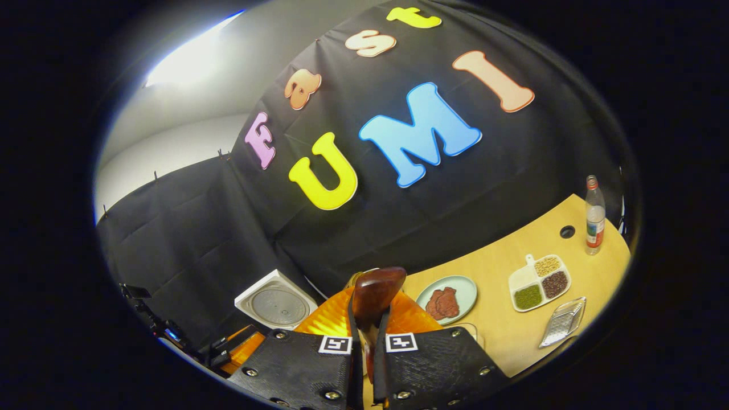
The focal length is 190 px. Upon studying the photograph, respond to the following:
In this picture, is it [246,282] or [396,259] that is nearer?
[396,259]

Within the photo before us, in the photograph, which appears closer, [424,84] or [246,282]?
[424,84]

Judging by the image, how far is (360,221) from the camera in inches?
29.42

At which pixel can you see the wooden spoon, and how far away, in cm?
[372,292], 8.2 cm

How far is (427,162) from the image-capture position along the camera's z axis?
568 millimetres

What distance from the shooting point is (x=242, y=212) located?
892 millimetres

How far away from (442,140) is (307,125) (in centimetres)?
54.6

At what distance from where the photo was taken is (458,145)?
1.645ft

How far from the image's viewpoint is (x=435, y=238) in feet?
2.11

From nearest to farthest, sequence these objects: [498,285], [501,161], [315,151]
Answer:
[498,285] < [501,161] < [315,151]

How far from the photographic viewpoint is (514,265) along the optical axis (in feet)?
1.19

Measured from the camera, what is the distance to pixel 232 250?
2.935 feet

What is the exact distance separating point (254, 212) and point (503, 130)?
1.21 meters

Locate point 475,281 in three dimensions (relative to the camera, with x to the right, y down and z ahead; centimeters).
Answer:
(32.9, 24.7, 43.2)

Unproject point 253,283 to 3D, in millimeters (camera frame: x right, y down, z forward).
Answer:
(-696, 526, 887)

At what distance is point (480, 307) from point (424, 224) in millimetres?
388

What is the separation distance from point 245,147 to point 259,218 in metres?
0.50

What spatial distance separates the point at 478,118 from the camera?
1.417ft
